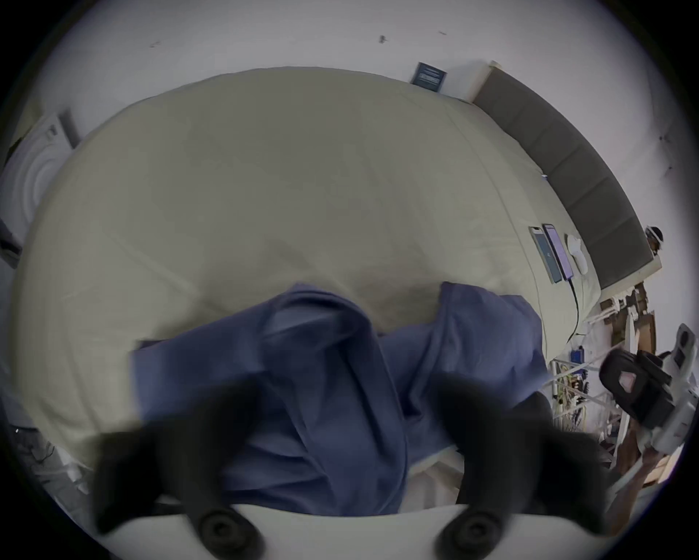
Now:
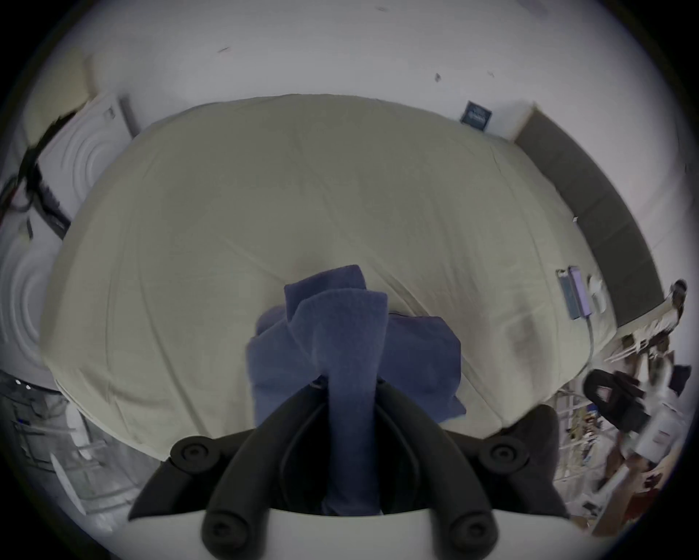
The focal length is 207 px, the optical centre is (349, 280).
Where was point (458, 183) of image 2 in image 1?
[398, 130]
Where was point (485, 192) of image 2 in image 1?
[435, 142]
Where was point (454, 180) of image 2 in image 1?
[394, 127]
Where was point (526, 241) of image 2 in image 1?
[489, 196]
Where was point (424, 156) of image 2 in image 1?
[358, 105]
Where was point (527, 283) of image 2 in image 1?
[496, 243]
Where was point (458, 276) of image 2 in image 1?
[394, 231]
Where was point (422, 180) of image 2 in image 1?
[350, 125]
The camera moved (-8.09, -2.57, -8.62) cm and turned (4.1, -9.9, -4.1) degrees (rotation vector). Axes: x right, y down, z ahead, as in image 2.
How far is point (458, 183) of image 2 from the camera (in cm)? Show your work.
In image 1: (398, 130)
Lens distortion: too large to triangulate
Depth by eye ≈ 39.0 cm
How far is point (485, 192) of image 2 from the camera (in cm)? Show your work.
In image 1: (435, 142)
Lens distortion: too large to triangulate
Depth by eye ≈ 39.4 cm
